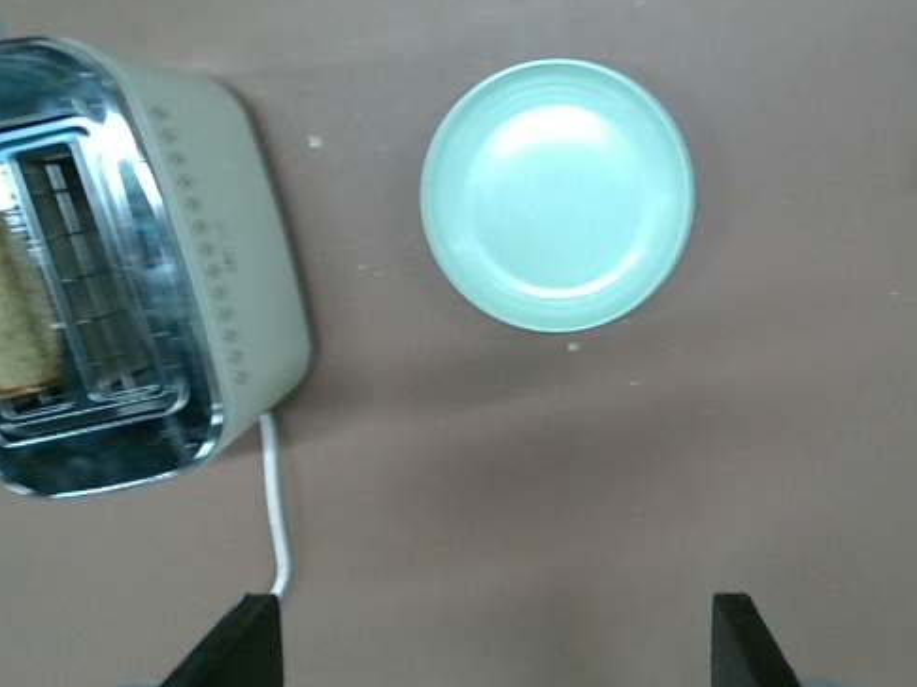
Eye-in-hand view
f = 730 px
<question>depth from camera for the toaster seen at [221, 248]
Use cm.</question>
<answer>about 44.5 centimeters</answer>
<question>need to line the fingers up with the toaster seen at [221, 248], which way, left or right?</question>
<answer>left</answer>
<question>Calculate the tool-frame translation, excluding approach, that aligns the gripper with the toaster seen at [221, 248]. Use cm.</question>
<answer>left 18.8 centimeters, up 8.9 centimeters</answer>
